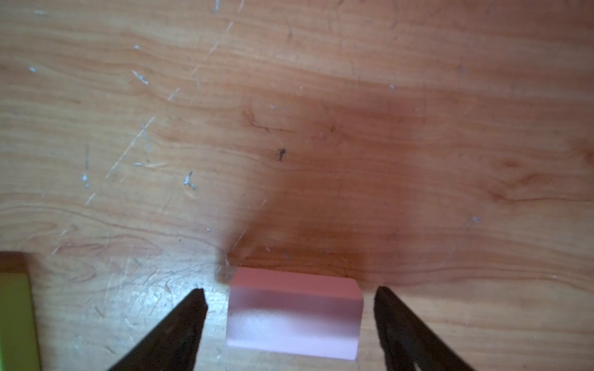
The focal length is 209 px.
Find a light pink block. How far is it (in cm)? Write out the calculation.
Pixel: (293, 317)
Opposite edges: (228, 306), (361, 320)
Apparent size = sqrt((361 - 228)**2 + (320 - 306)**2) = 134 px
Physical size ~ 5.5 cm
Distance from the camera = focal length * physical size / apparent size = 209 * 5.5 / 134 = 8.6 cm
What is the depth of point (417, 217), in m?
0.103
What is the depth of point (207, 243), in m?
0.107
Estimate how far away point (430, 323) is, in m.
0.109
